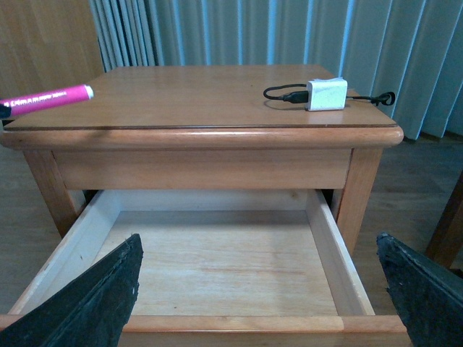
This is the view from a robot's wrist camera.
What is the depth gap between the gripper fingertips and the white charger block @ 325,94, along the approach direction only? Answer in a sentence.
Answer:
Projected onto the approach axis, the distance from the fingertips to the white charger block @ 325,94 comes to 28.7cm.
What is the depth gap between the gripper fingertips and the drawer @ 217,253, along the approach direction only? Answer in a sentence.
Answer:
Projected onto the approach axis, the distance from the fingertips to the drawer @ 217,253 comes to 24.0cm.
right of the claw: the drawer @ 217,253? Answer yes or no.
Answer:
No.
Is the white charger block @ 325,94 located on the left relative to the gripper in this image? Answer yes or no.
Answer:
No.
